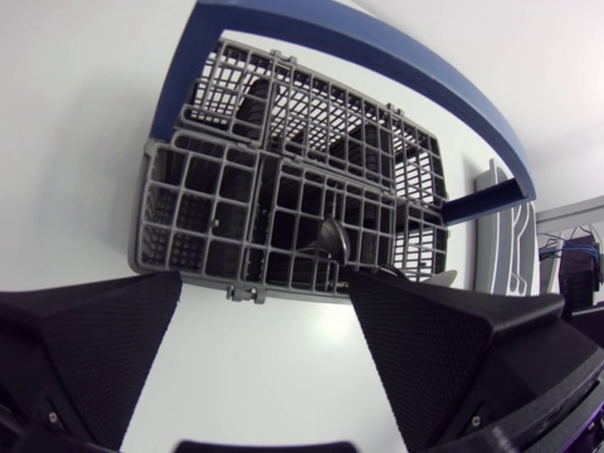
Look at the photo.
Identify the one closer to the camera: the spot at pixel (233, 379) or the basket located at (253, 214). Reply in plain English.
The basket located at (253, 214) sits closer.
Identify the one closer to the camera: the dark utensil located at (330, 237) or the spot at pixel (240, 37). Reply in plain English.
The dark utensil located at (330, 237) sits closer.
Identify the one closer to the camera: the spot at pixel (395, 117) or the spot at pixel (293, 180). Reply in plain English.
The spot at pixel (293, 180) sits closer.
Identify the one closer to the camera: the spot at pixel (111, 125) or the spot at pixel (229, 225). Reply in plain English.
The spot at pixel (229, 225) sits closer.
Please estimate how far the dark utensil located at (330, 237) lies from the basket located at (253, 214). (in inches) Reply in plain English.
The distance is about 1.7 in.
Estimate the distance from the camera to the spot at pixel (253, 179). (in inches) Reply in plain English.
Estimated at 5.6 in.
